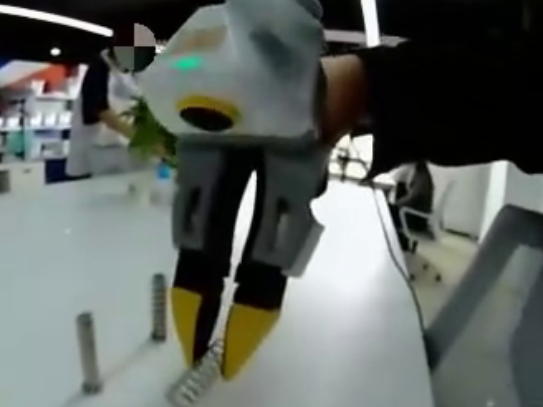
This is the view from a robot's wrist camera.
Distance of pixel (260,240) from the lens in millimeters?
Looks like 176 mm.
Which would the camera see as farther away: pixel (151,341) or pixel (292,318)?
Farther: pixel (292,318)
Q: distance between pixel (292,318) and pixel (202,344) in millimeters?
approx 172 mm
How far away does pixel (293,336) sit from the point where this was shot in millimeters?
303 mm or so.
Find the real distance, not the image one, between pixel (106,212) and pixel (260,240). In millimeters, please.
Close to 683 mm.
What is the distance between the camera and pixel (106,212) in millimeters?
Estimated at 750 mm.
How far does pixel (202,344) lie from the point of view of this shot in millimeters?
Depth: 182 mm.
